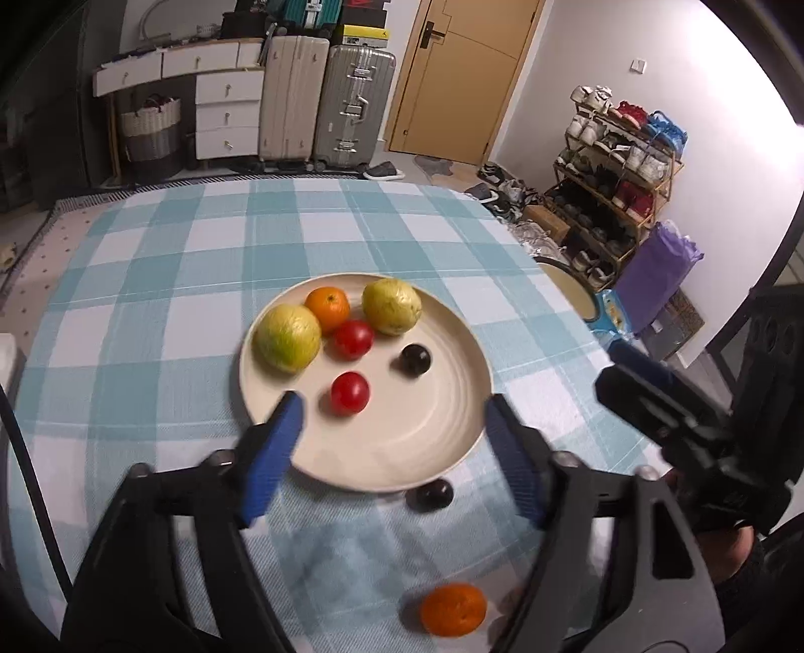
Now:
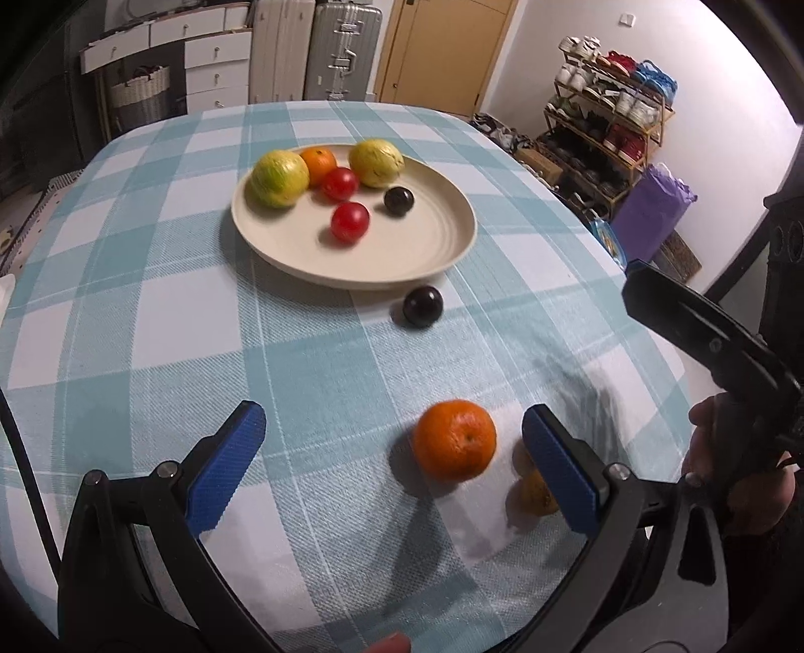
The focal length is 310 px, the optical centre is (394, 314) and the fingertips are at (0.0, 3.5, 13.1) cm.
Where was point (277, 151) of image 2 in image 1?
[285, 305]
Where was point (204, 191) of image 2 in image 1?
[207, 326]
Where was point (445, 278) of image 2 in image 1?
[460, 465]
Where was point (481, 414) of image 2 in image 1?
[476, 595]
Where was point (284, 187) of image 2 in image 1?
[294, 358]
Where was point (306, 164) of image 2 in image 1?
[317, 321]
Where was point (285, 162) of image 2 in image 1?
[295, 329]
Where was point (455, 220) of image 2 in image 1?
[470, 376]
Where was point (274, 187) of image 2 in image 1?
[283, 357]
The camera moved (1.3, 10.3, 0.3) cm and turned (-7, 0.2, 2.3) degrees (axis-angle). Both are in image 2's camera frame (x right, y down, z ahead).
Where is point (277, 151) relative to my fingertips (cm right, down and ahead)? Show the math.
Match in image 1: (285, 305)
Lens distortion: too large to triangulate
Estimated depth ≈ 20.8 cm
Right of the camera ≈ -9.2 cm
Down from the camera ≈ -12.9 cm
From the fingertips = (right, down, depth) − fingertips = (-9.2, -12.9, 20.8) − (0.0, 3.5, 13.1) = (-9.2, -16.4, 7.7) cm
Is that point where the fingertips would close? no
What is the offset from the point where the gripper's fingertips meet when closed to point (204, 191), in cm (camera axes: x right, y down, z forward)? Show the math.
Match in image 1: (207, 326)
Lens distortion: too large to triangulate
Estimated depth ≈ 24.2 cm
Right of the camera ≈ -18.4 cm
Down from the camera ≈ -11.9 cm
From the fingertips = (right, down, depth) − fingertips = (-18.4, -11.9, 24.2) − (0.0, 3.5, 13.1) = (-18.4, -15.4, 11.1) cm
Is that point where the fingertips would close? no
